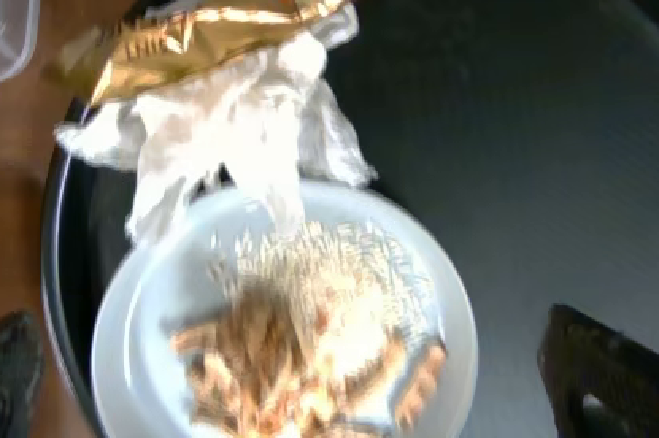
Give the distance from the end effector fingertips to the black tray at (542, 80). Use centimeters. Roughly 21.9 cm
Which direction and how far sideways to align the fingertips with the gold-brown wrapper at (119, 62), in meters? Left by 0.066 m
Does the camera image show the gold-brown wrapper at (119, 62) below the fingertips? No
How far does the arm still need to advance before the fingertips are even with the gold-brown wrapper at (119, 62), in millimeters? Roughly 118 mm
